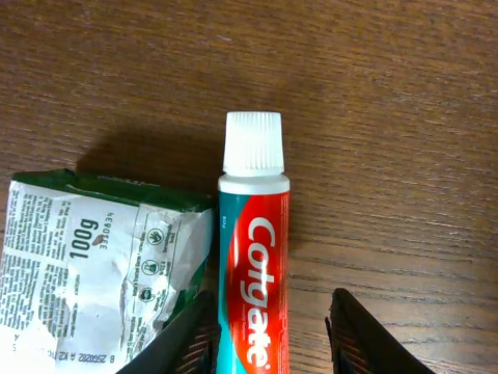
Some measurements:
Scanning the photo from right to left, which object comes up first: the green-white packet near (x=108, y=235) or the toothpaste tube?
The toothpaste tube.
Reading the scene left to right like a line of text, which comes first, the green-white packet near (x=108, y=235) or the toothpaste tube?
The green-white packet.
